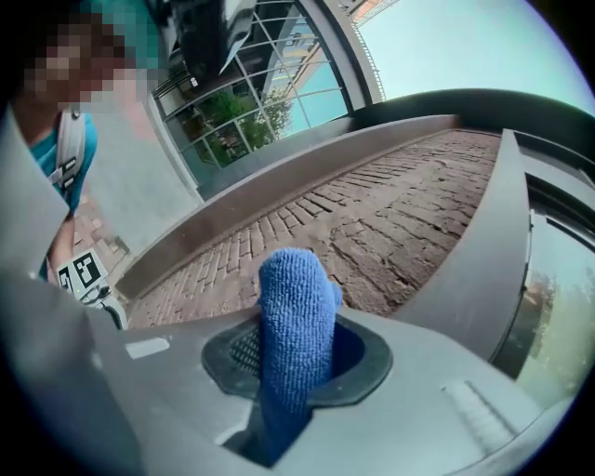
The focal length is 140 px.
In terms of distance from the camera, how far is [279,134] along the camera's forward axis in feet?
11.475

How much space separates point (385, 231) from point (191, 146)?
15.890ft

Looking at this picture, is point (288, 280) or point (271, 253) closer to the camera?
point (288, 280)

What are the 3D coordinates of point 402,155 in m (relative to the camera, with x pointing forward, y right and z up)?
(0.829, 0.771, 0.592)

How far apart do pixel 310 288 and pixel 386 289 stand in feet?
0.920

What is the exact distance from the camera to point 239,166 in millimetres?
3324

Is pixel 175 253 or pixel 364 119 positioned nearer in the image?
pixel 175 253

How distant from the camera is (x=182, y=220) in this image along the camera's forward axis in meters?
0.766

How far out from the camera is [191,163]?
3.142 m

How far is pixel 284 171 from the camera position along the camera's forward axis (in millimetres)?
829

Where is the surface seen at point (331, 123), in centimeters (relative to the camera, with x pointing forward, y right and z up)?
(335.3, 92.6, 320.6)

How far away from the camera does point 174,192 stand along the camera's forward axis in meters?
2.418

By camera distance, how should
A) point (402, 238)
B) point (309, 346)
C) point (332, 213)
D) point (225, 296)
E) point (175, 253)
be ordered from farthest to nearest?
point (175, 253) → point (332, 213) → point (225, 296) → point (402, 238) → point (309, 346)

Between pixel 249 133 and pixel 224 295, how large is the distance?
4.316m

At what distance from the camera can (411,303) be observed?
5.17 inches

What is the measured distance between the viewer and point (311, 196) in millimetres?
804

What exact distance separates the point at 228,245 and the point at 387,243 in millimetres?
752

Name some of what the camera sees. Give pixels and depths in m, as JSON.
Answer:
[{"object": "cloth", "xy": [296, 334], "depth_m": 0.060}]
